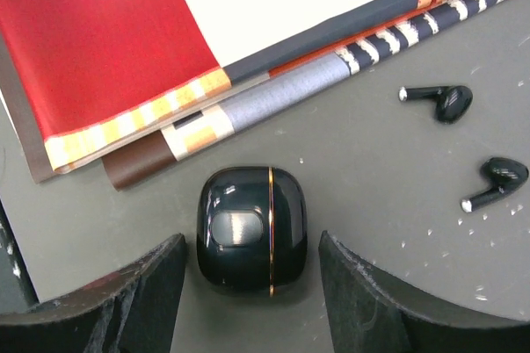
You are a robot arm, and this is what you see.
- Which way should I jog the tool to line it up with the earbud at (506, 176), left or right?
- right
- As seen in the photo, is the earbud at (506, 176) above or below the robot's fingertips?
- above
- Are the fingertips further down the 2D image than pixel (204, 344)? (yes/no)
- no
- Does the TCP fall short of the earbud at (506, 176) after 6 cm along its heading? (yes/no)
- no
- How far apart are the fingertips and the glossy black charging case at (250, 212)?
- 2 cm
